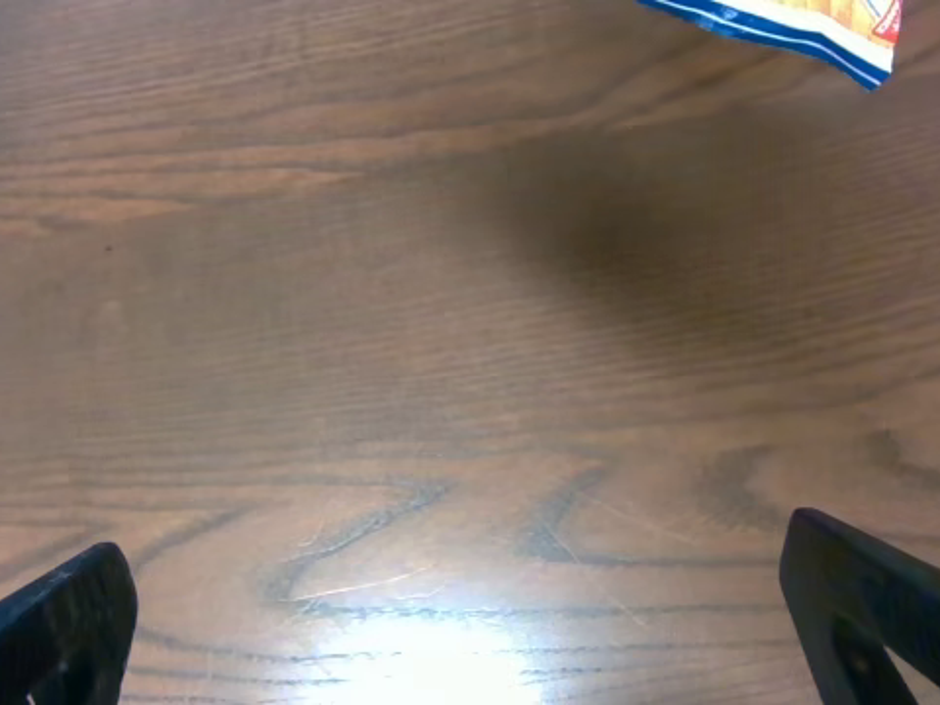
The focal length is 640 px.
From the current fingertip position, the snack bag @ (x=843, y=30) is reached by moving 20 centimeters right, 9 centimeters up and 28 centimeters forward.
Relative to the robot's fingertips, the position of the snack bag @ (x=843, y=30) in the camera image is higher.
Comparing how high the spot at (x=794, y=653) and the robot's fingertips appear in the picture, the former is lower.
